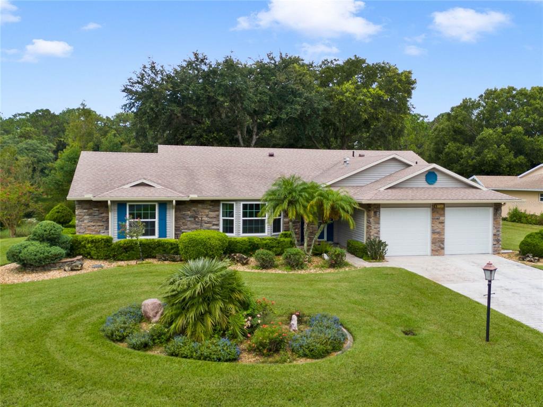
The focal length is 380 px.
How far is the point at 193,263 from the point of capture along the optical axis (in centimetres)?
820

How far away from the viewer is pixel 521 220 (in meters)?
29.2

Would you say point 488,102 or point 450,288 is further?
point 488,102

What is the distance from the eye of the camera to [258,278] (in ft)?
40.3

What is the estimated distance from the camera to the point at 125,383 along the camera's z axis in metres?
5.83

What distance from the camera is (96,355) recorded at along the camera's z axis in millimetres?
6727

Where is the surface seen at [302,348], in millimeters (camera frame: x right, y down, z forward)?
(567, 2660, 6938)

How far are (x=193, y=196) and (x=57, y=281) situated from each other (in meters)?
6.50

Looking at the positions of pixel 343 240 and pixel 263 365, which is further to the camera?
pixel 343 240

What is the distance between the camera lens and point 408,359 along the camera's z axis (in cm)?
673

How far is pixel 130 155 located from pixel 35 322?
13450mm

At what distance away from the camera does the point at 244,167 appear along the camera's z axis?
68.3 ft

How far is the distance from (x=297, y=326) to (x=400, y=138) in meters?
37.0

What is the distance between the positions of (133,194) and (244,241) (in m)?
4.99

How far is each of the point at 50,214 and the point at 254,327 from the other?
17443mm

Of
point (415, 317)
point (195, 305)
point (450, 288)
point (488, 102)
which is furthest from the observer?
point (488, 102)

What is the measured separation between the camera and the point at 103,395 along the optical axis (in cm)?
553

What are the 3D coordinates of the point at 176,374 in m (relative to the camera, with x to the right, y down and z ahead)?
(-1.53, 2.76, 6.11)

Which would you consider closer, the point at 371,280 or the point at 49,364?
the point at 49,364

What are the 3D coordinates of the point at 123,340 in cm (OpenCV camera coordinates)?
(-291, 269, 745)

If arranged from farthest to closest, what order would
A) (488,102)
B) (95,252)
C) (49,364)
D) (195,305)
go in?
(488,102) → (95,252) → (195,305) → (49,364)

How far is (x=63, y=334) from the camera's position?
7727 millimetres

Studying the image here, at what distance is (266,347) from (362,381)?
178cm
